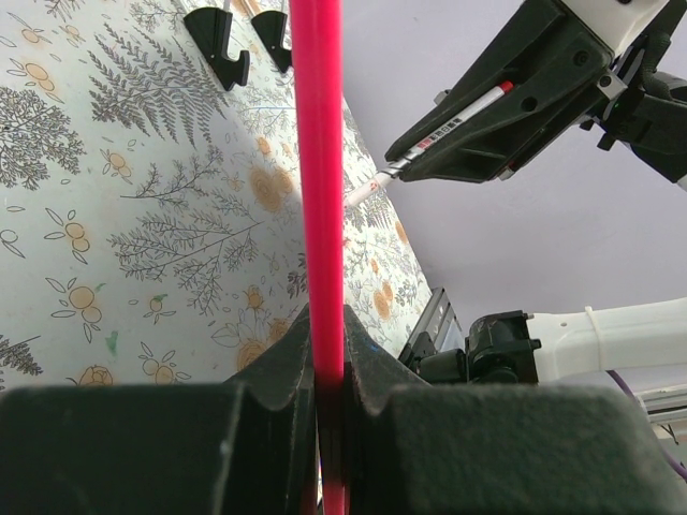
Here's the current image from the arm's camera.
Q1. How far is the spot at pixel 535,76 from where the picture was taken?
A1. Somewhere near 23.4 cm.

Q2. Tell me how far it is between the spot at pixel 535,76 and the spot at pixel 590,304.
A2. Looks like 61.6 cm.

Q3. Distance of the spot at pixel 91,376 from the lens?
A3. Roughly 20.0 cm.

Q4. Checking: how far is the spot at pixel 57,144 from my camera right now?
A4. Looks like 22.8 cm.

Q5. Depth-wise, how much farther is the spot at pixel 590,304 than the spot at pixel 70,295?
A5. About 51.8 cm.

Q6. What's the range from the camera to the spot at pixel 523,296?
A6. It's about 75.7 cm away.

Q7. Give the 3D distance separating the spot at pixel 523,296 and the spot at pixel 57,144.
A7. ~73.4 cm

